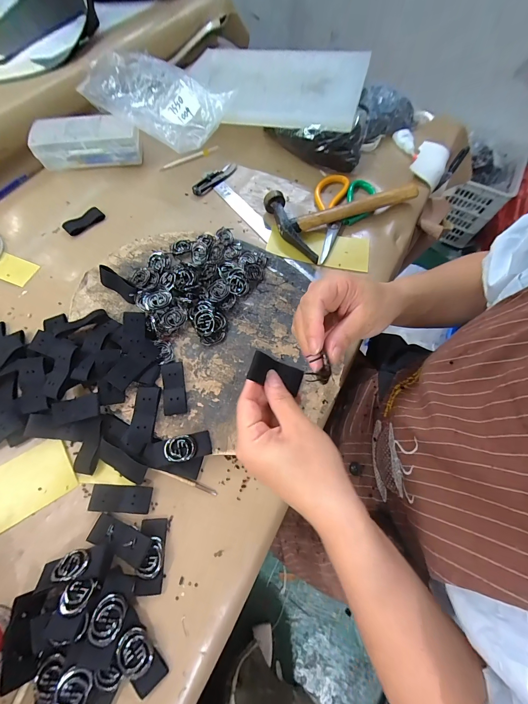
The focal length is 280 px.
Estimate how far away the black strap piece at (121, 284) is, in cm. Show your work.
Edges: (98, 268), (137, 296)
True size: about 6.2 cm
Size in the image = sqrt((137 - 98)^2 + (296 - 268)^2) = 48 px
Depth = focal length * true size / size in the image = 280 * 6.2 / 48 = 36.2 cm
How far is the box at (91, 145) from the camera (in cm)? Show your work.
Edges: (27, 145), (139, 138)
True size: about 19.3 cm
Size in the image = sqrt((139 - 27)^2 + (145 - 138)^2) = 112 px
Depth = focal length * true size / size in the image = 280 * 19.3 / 112 = 48.2 cm
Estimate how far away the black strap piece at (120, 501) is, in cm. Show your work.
Edges: (90, 497), (151, 500)
True size: about 6.4 cm
Size in the image = sqrt((151 - 90)^2 + (500 - 497)^2) = 61 px
Depth = focal length * true size / size in the image = 280 * 6.4 / 61 = 29.4 cm
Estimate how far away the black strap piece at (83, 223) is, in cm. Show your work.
Edges: (65, 231), (102, 212)
True size: about 6.6 cm
Size in the image = sqrt((102 - 65)^2 + (231 - 212)^2) = 42 px
Depth = focal length * true size / size in the image = 280 * 6.6 / 42 = 44.0 cm
